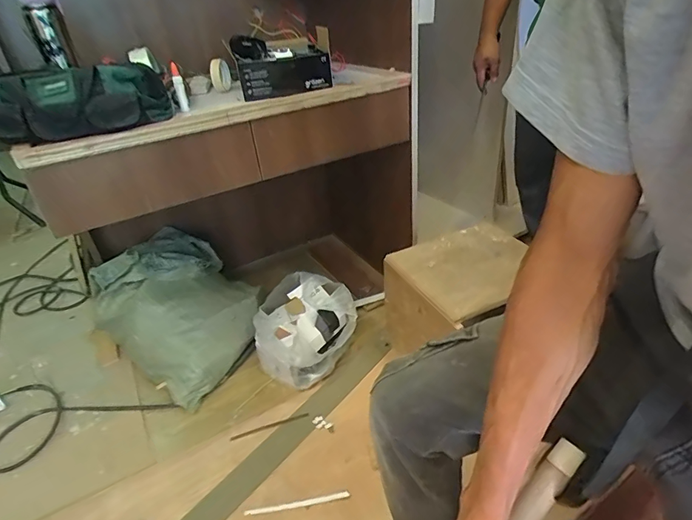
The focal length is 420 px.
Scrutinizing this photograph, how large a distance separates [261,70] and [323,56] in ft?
0.515

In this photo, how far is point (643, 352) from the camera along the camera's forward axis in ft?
1.317

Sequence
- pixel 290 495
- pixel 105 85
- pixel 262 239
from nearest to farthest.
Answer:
pixel 105 85 → pixel 290 495 → pixel 262 239

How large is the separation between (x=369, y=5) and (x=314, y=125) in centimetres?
41.7

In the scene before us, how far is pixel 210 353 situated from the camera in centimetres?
124.2

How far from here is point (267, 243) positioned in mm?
1864

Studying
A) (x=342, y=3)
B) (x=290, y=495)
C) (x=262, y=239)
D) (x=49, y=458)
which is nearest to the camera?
(x=290, y=495)

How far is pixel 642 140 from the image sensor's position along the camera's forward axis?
0.244 m

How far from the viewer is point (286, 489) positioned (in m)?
0.956

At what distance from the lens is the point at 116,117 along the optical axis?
0.803m

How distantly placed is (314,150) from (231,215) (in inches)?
27.19

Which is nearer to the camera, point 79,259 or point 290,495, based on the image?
point 290,495

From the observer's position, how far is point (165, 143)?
0.864 metres

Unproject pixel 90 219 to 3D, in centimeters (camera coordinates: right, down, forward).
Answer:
(-53.1, -8.4, 86.4)

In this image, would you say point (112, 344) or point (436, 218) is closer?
point (112, 344)

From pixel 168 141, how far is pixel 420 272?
66.4cm

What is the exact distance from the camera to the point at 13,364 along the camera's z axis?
131.0 centimetres

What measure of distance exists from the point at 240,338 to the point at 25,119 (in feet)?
2.643

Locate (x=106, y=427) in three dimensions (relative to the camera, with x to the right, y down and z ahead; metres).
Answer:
(-0.667, 0.467, 1.158)

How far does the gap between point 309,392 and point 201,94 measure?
88.6 cm

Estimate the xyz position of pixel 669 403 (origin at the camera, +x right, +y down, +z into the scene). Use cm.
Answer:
(26.2, 11.6, 33.7)

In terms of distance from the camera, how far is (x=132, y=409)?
3.890 feet

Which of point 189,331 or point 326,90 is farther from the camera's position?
point 189,331
